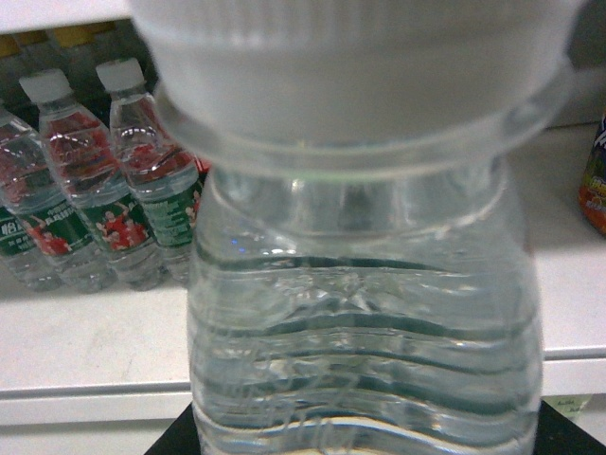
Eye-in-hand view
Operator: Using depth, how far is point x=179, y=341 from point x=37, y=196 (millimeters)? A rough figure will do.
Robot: 185mm
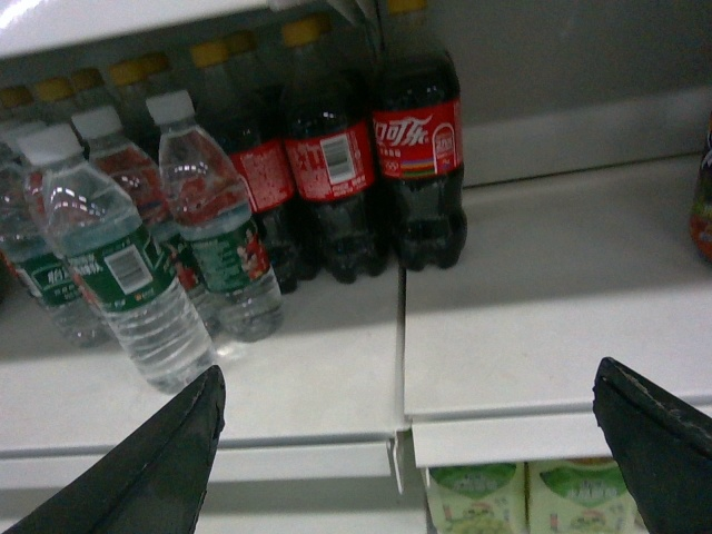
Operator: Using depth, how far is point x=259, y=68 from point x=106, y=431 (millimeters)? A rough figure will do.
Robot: 348mm
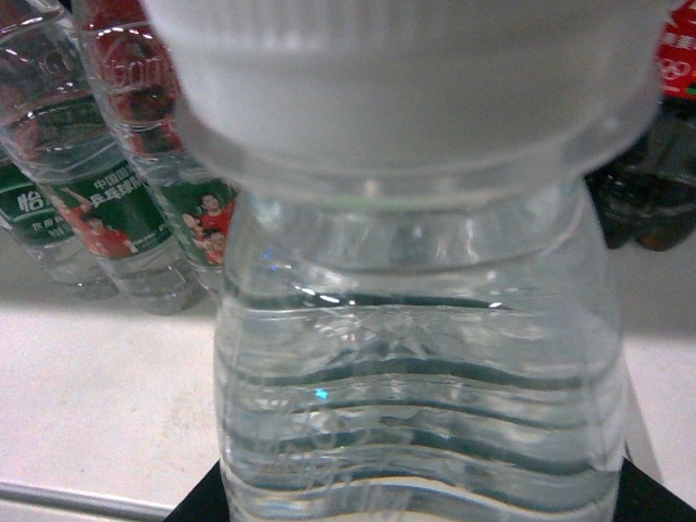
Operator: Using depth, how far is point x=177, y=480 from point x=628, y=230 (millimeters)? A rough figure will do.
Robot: 292mm
